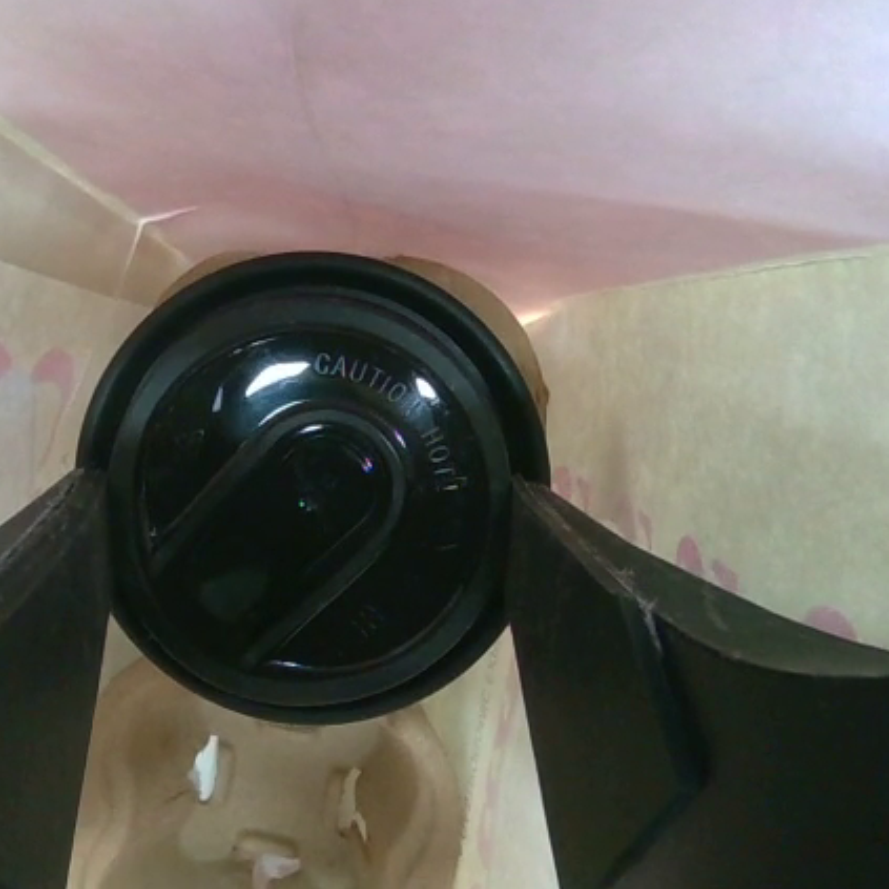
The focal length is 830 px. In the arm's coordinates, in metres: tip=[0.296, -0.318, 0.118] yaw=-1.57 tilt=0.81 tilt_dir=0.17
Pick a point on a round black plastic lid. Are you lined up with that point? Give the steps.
Round black plastic lid: pixel (303, 486)
Where the gripper would land if lowered vertically: (311, 496)
Error right in the image ≈ 0.000 m
Error up in the image ≈ 0.003 m
Image right, in the arm's axes = (cos(yaw), sin(yaw)) = (cos(-1.57), sin(-1.57)) = (0.001, -1.000)
Image up, in the arm's axes = (-sin(yaw), cos(yaw)) = (1.000, 0.001)
Move = error right · image right + error up · image up = 0.000 · (0.001, -1.000) + 0.003 · (1.000, 0.001) = (0.003, 0.000) m
New position = tip + move = (0.296, -0.318) + (0.003, 0.000) = (0.299, -0.318) m
Length of the move = √(0.003² + 0.000²) = 0.003 m
Lined up (within 0.02 m)? 0.003 < 0.02, so yes
